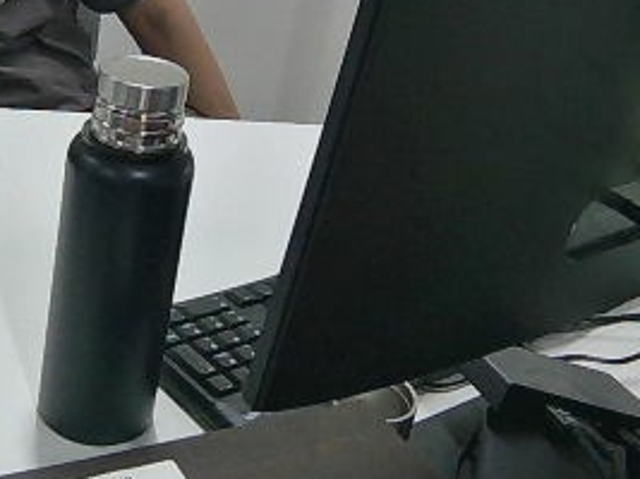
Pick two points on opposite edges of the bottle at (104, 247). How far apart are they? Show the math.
Actual span ≈ 6.6 cm
Edges: (58, 242), (177, 257)
Apparent span = √((177 − 58)² + (257 − 242)²) = 120 px
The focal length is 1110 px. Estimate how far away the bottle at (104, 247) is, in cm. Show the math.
Distance from the camera = focal length × actual span / apparent span = 1110 × 6.6 / 120 = 61.0 cm
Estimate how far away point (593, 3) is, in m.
0.46
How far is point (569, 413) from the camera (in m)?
0.67
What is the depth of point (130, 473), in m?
0.54
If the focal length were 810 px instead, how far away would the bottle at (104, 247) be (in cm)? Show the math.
Distance from the camera = focal length × actual span / apparent span = 810 × 6.6 / 120 = 44.5 cm
